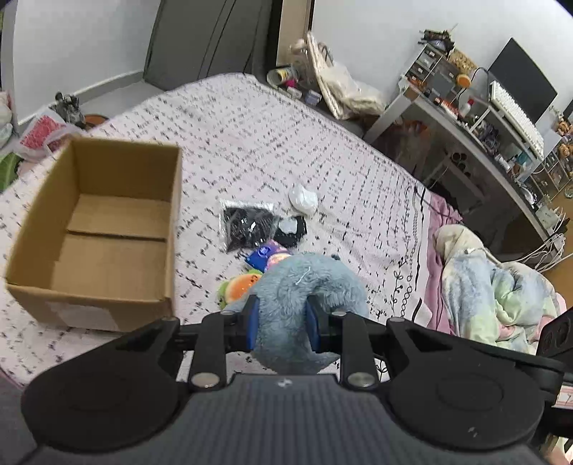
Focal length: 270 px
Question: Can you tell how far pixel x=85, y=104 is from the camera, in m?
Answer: Its depth is about 1.001 m.

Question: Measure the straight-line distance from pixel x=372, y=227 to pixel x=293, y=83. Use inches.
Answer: Approximately 27.2 in.

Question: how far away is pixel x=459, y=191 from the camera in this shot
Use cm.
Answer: 106.3 cm from the camera.

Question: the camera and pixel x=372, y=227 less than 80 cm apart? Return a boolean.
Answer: True

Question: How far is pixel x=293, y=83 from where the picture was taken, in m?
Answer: About 0.860 m.

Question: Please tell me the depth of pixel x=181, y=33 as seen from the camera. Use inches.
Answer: It's about 42.5 in away.

